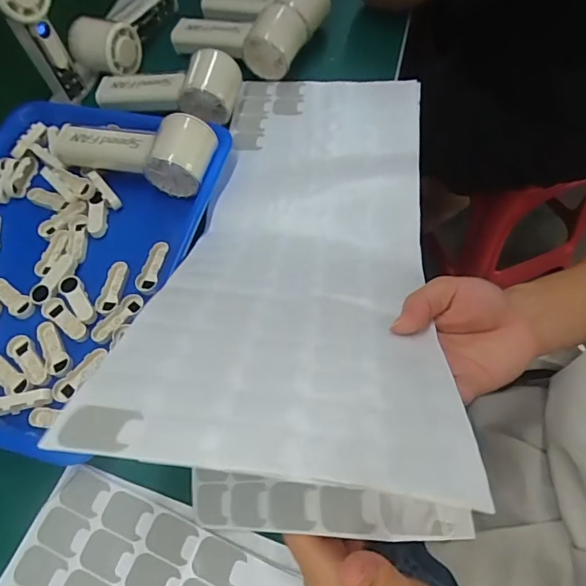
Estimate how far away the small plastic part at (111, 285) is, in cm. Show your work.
Endpoints: (123, 261), (101, 314)
Actual size ≈ 5.0 cm
Apparent size = √((123 − 101)² + (314 − 261)²) = 57 px
Focal length ≈ 460 px
Depth = focal length × actual size / apparent size = 460 × 5.0 / 57 = 40.4 cm
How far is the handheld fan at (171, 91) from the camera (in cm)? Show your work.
Endpoints: (101, 79), (237, 98)
Actual size ≈ 14.5 cm
Apparent size = √((237 − 101)² + (98 − 79)²) = 137 px
Depth = focal length × actual size / apparent size = 460 × 14.5 / 137 = 48.7 cm
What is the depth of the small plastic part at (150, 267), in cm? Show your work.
Endpoints: (160, 241), (143, 293)
Actual size ≈ 4.9 cm
Apparent size = √((160 − 143)² + (293 − 241)²) = 55 px
Depth = focal length × actual size / apparent size = 460 × 4.9 / 55 = 41.0 cm
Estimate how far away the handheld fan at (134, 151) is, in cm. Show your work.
Endpoints: (62, 126), (207, 168)
Actual size ≈ 14.8 cm
Apparent size = √((207 − 62)² + (168 − 126)²) = 151 px
Depth = focal length × actual size / apparent size = 460 × 14.8 / 151 = 45.1 cm
